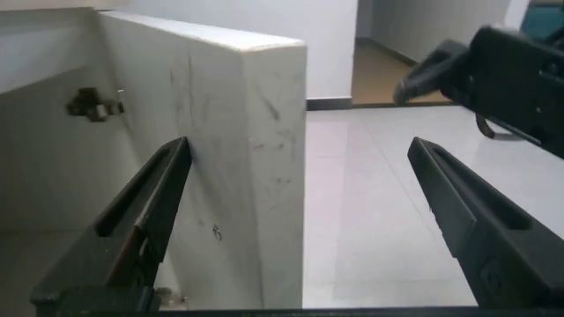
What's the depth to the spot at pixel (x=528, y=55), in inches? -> About 6.4 in from the camera.
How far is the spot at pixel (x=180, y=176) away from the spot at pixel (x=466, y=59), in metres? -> Somewhere around 0.189 m.
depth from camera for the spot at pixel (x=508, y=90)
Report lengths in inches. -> Close to 6.9 in.
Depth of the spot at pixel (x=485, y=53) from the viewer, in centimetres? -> The spot at pixel (x=485, y=53) sits about 17.6 cm away.
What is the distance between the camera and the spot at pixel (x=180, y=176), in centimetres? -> Depth: 10.9 cm.
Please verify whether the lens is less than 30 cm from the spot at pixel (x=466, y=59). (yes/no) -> Yes.
